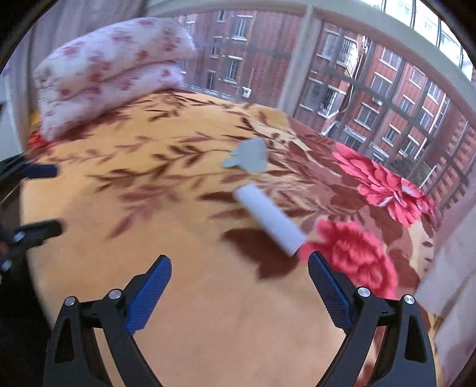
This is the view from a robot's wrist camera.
Question: Width of the white paper roll greater than 6 cm? (Y/N)
Answer: N.

Question: Roughly how far is the white paper roll near (285, 233) from the floral blanket near (142, 187) in the actual scene (centimetres)?
Answer: 22

Question: How far away does the floral blanket sit from the point where this was shot (centimetres)?
Answer: 26

Question: In this picture, how far from the camera is the white paper roll (centimetres)?
Answer: 23

